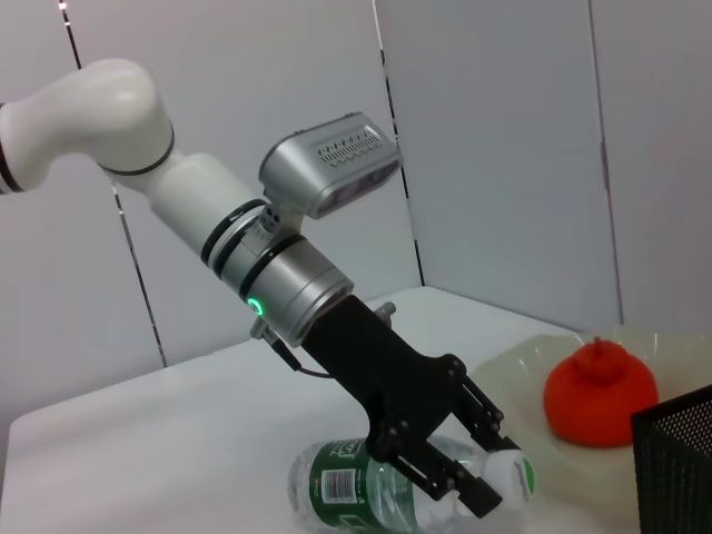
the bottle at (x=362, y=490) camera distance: 456 millimeters.
